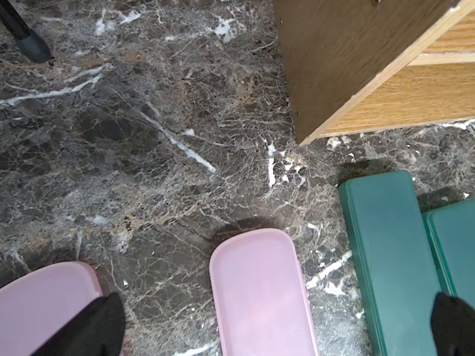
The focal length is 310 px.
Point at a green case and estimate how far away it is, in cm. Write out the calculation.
Pixel: (390, 246)
Edge pixels: (364, 307), (438, 292)
Span in the image = √((438 − 364)² + (307 − 292)²) = 76 px
Actual span ≈ 6.8 cm
Distance from the camera = focal length × actual span / span in the image = 310 × 6.8 / 76 = 27.7 cm
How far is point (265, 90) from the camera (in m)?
0.32
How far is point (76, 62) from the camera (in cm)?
28.2
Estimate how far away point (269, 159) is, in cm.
30.1
